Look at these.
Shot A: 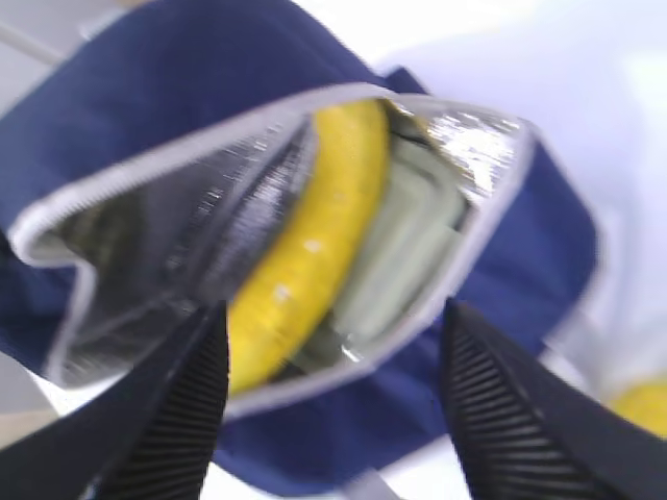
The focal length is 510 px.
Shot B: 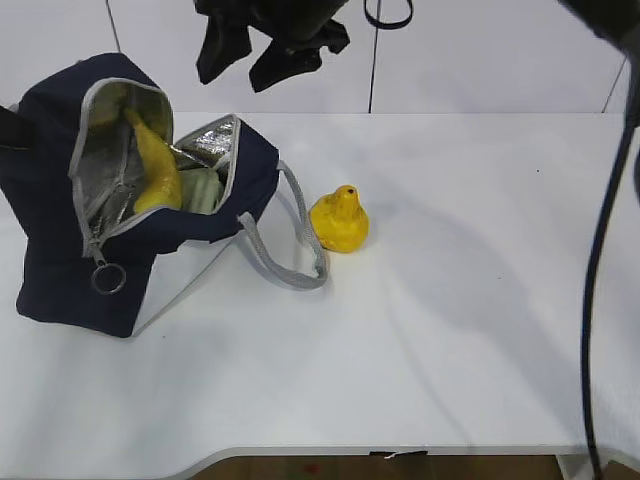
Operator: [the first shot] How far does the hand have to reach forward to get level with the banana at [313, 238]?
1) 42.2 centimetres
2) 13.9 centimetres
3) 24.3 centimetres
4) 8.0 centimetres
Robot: 2
